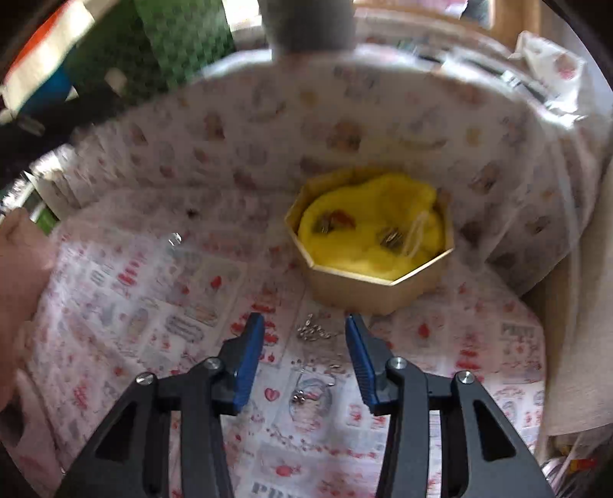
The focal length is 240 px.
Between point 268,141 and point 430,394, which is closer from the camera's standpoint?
point 430,394

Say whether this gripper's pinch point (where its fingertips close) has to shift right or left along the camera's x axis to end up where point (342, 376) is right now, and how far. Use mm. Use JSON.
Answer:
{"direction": "right", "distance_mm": 23}

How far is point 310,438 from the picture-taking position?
4.63 inches

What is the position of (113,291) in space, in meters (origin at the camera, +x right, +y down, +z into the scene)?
(-0.220, 0.038, 0.202)

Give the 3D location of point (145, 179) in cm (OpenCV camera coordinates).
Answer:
(-25.8, -12.7, 29.8)

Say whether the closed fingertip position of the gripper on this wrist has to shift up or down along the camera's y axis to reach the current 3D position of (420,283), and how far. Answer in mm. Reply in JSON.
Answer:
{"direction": "up", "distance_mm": 20}

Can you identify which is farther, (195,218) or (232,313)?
(195,218)

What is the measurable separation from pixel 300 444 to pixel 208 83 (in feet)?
0.955

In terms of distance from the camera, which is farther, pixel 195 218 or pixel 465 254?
pixel 195 218

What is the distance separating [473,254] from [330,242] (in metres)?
0.150

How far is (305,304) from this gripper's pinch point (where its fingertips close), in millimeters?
46

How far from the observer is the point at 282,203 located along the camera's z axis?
0.240m

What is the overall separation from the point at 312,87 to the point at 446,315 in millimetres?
206

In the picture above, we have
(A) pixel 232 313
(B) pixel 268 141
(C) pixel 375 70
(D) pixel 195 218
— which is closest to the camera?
(C) pixel 375 70

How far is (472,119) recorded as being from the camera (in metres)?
0.115

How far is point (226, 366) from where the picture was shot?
0.072 m

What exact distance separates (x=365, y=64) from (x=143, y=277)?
281 mm

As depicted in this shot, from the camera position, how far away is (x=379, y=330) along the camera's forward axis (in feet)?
0.504

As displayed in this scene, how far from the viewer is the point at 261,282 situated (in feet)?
0.627

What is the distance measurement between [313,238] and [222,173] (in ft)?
0.499

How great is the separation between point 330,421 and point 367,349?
7.9 centimetres

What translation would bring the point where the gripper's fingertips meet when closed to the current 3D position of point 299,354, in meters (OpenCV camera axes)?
(-0.005, 0.030, 0.025)

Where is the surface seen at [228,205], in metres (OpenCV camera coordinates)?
(-0.087, -0.060, 0.250)

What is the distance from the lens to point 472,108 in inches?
4.28

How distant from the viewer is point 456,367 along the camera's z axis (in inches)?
5.46

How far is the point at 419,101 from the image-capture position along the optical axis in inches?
4.82

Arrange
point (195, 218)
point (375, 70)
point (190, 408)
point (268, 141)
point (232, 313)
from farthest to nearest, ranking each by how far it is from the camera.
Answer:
point (195, 218)
point (268, 141)
point (232, 313)
point (375, 70)
point (190, 408)
